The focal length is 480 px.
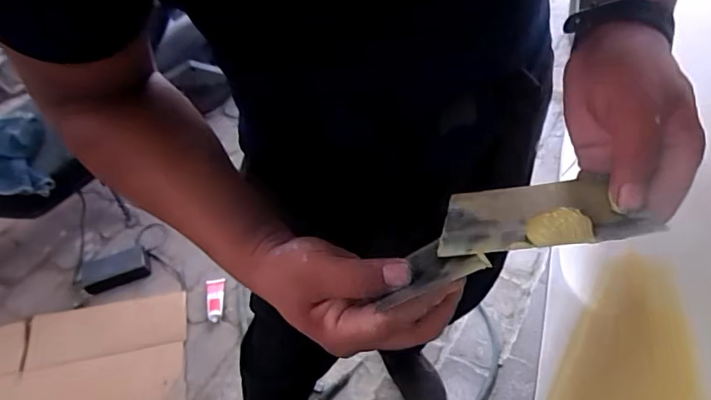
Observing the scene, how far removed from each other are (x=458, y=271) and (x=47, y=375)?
58.45 inches

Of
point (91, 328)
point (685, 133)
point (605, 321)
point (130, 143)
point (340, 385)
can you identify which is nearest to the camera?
point (685, 133)

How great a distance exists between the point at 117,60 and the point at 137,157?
8.9 centimetres

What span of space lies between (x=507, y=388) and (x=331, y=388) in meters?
0.442

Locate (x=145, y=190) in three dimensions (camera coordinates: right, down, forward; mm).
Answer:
(-175, -8, 404)

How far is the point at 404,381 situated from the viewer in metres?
1.225

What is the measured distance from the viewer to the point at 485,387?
1212 millimetres

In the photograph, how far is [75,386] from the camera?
1.409 m

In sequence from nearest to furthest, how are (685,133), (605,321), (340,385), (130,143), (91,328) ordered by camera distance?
(685,133)
(130,143)
(605,321)
(340,385)
(91,328)

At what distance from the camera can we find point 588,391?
50.3 cm

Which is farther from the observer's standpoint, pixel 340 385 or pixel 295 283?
pixel 340 385

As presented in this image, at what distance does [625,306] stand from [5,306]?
5.181 feet

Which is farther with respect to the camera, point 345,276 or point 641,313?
point 641,313

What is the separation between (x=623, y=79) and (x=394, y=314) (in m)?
0.207

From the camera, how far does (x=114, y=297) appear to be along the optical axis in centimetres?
144.4

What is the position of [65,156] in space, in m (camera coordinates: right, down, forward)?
(-0.917, -0.138, 1.529)

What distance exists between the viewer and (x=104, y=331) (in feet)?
4.963

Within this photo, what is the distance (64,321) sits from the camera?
141.6 centimetres

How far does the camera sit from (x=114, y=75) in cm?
41.9

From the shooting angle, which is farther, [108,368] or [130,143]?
[108,368]

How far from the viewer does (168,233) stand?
1569mm

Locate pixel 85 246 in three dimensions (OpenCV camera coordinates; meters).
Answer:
(-0.864, 0.149, 1.548)

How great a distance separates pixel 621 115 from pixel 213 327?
1262mm
